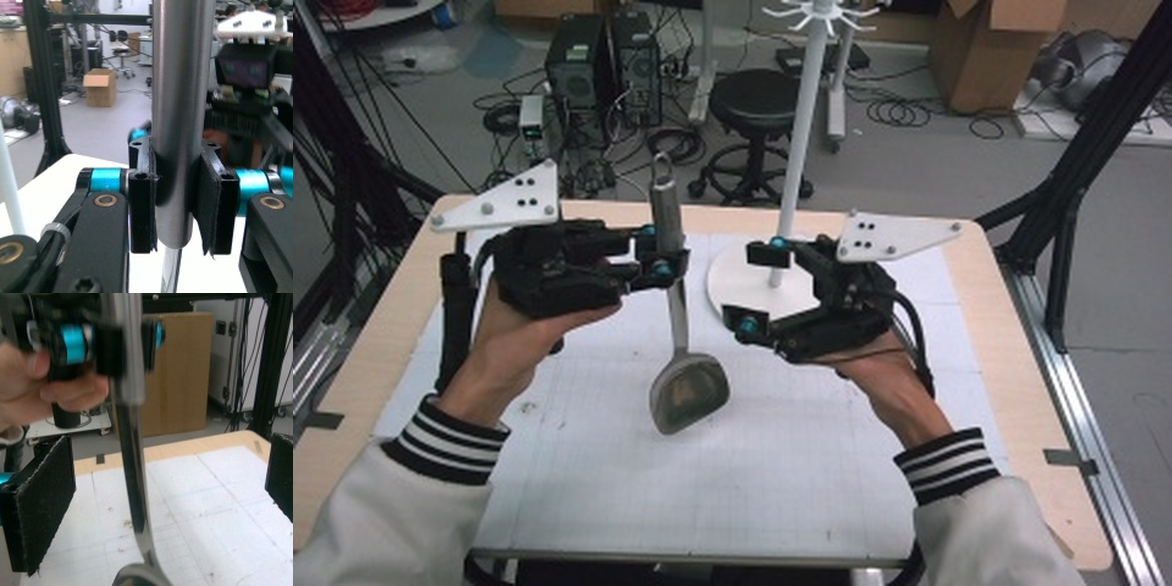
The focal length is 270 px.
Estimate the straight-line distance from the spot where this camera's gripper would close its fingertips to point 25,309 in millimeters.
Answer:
105

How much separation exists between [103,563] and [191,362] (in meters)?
1.741

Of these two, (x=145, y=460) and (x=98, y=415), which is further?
(x=98, y=415)

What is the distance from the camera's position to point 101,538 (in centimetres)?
43.0

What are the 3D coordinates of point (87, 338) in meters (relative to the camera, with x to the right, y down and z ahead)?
(-0.027, -0.046, 0.120)

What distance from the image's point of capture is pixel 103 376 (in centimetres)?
12.0

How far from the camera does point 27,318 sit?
135 mm

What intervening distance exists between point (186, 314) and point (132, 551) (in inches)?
69.44

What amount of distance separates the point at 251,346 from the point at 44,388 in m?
1.594

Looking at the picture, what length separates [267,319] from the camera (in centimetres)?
128.6

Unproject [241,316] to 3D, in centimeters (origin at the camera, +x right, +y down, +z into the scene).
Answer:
(66.6, -86.5, 186.6)

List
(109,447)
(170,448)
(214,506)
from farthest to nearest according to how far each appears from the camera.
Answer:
(109,447) > (170,448) > (214,506)

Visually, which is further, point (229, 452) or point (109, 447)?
point (109, 447)

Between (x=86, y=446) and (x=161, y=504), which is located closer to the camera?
(x=161, y=504)

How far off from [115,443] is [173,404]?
536 mm

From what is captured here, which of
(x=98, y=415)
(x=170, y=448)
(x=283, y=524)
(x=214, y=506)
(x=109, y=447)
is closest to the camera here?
(x=283, y=524)

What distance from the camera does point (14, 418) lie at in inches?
9.40

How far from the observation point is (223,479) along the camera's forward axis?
1.821ft

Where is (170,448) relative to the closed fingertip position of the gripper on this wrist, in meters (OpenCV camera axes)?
(0.055, 0.018, 0.589)

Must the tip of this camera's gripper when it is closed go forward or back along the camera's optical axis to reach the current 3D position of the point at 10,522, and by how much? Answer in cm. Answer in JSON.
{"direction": "back", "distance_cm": 4.4}

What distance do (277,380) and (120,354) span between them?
1468 millimetres

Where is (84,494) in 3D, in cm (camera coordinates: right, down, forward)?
(-12.3, 11.1, 53.0)

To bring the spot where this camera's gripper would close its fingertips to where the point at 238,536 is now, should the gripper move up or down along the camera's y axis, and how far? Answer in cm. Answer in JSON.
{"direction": "down", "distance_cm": 14.8}

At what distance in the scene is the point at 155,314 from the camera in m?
1.906

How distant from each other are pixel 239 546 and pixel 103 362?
0.383m

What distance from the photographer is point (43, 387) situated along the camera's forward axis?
0.215 meters

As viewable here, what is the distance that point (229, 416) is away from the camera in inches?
88.21
